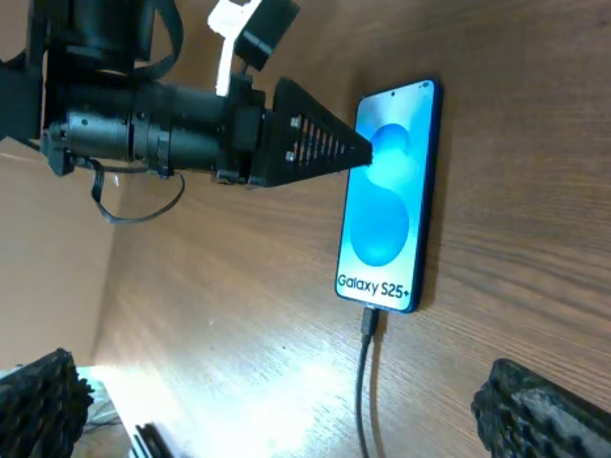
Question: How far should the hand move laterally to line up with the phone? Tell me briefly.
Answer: About 7.2 cm to the right, I think.

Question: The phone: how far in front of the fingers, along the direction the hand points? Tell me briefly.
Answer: 21.5 cm or so.

